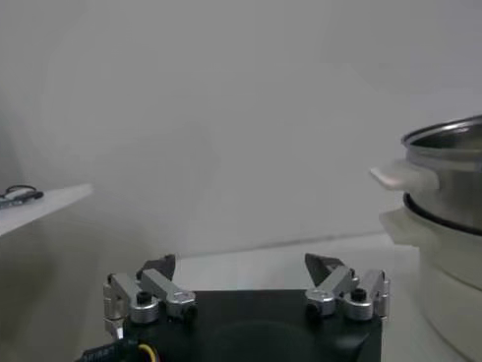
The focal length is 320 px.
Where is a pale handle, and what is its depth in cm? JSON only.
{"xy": [401, 176], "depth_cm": 31.9}
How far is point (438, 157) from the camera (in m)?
0.293
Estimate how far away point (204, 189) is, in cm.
68.7
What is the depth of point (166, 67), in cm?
64.1
